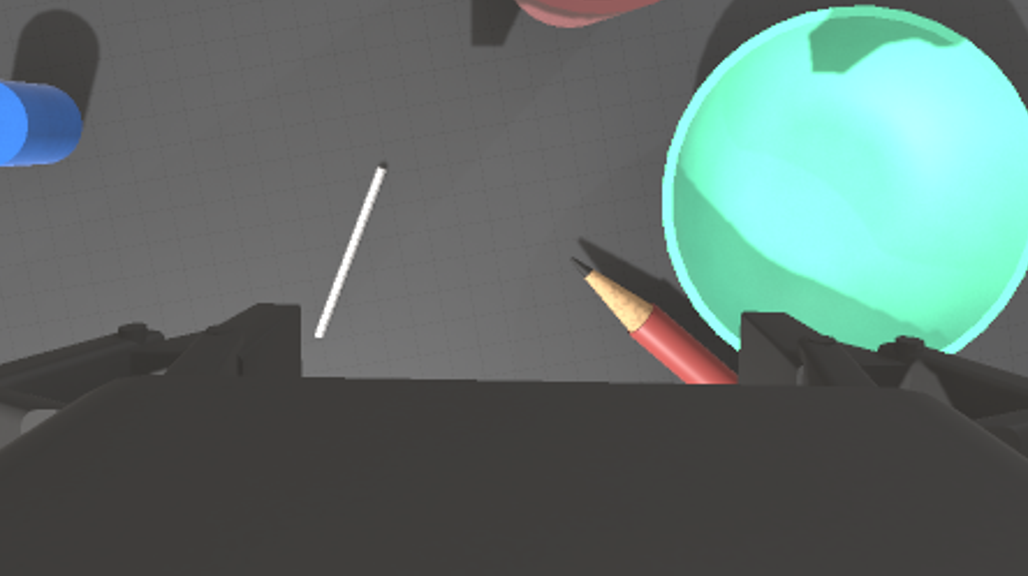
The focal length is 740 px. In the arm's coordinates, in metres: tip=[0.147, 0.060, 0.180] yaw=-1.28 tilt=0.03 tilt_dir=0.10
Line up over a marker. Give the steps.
Marker: pixel (661, 334)
Going straight down, the gripper lands at: (519, 270)
Error right in the picture ≈ 0.047 m
Error up in the picture ≈ -0.017 m
Picture right, in the arm's axes = (cos(yaw), sin(yaw)) = (cos(-1.28), sin(-1.28)) = (0.287, -0.958)
Picture up, in the arm's axes = (-sin(yaw), cos(yaw)) = (0.958, 0.287)
Move = error right × picture right + error up × picture up = 0.047 × (0.287, -0.958) + (-0.017) × (0.958, 0.287) = (-0.003, -0.050) m
Target = tip + move = (0.147, 0.060) + (-0.003, -0.050) = (0.144, 0.010) m
Length of the move = √((-0.003)² + (-0.050)²) = 0.050 m
Lined up already (within 0.02 m)? 0.050 ≥ 0.02, so no
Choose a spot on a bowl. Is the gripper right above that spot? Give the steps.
Bowl: pixel (855, 181)
Going straight down, the gripper lands at: (519, 270)
Error right in the picture ≈ 0.112 m
Error up in the picture ≈ 0.033 m
Picture right, in the arm's axes = (cos(yaw), sin(yaw)) = (cos(-1.28), sin(-1.28)) = (0.287, -0.958)
Picture up, in the arm's axes = (-sin(yaw), cos(yaw)) = (0.958, 0.287)
Move = error right × picture right + error up × picture up = 0.112 × (0.287, -0.958) + 0.033 × (0.958, 0.287) = (0.064, -0.098) m
Target = tip + move = (0.147, 0.060) + (0.064, -0.098) = (0.211, -0.038) m
Length of the move = √(0.064² + (-0.098)²) = 0.117 m
Lined up (within 0.02 m)? 0.117 ≥ 0.02, so no
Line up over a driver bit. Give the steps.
Driver bit: pixel (350, 253)
Going straight down, the gripper lands at: (519, 270)
Error right in the picture ≈ -0.057 m
Error up in the picture ≈ 0.006 m
Picture right, in the arm's axes = (cos(yaw), sin(yaw)) = (cos(-1.28), sin(-1.28)) = (0.287, -0.958)
Picture up, in the arm's axes = (-sin(yaw), cos(yaw)) = (0.958, 0.287)
Move = error right × picture right + error up × picture up = -0.057 × (0.287, -0.958) + 0.006 × (0.958, 0.287) = (-0.011, 0.056) m
Target = tip + move = (0.147, 0.060) + (-0.011, 0.056) = (0.136, 0.116) m
Length of the move = √((-0.011)² + 0.056²) = 0.057 m
Lined up already (within 0.02 m)? 0.057 ≥ 0.02, so no
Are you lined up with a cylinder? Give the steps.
Cylinder: pixel (8, 123)
Going straight down, the gripper lands at: (519, 270)
Error right in the picture ≈ -0.156 m
Error up in the picture ≈ 0.048 m
Picture right, in the arm's axes = (cos(yaw), sin(yaw)) = (cos(-1.28), sin(-1.28)) = (0.287, -0.958)
Picture up, in the arm's axes = (-sin(yaw), cos(yaw)) = (0.958, 0.287)
Move = error right × picture right + error up × picture up = -0.156 × (0.287, -0.958) + 0.048 × (0.958, 0.287) = (0.001, 0.163) m
Target = tip + move = (0.147, 0.060) + (0.001, 0.163) = (0.148, 0.223) m
Length of the move = √(0.001² + 0.163²) = 0.163 m
Lined up (within 0.02 m)? 0.163 ≥ 0.02, so no
